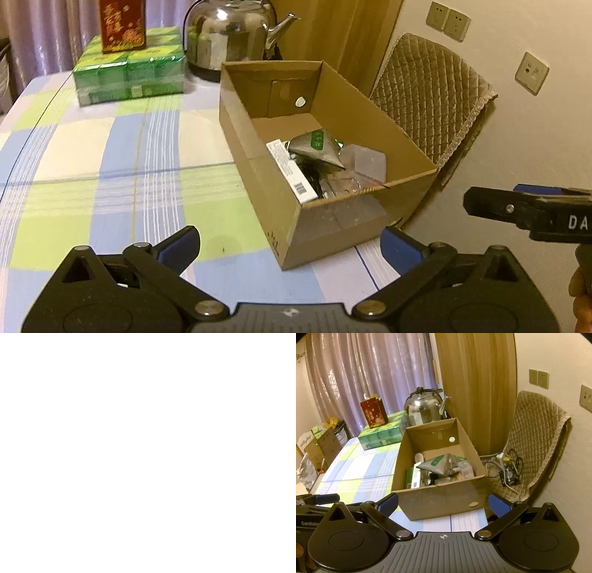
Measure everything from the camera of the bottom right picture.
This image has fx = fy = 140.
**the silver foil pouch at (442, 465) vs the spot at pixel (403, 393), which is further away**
Probably the spot at pixel (403, 393).

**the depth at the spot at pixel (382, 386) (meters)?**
Somewhere near 1.368 m.

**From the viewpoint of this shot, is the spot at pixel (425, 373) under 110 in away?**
Yes.

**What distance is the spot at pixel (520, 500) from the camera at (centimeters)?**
The camera is 68.9 cm from the spot at pixel (520, 500).

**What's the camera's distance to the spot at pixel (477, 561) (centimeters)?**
Depth: 3.9 cm.

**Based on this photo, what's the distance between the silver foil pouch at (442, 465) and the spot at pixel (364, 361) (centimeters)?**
The distance is about 166.3 cm.

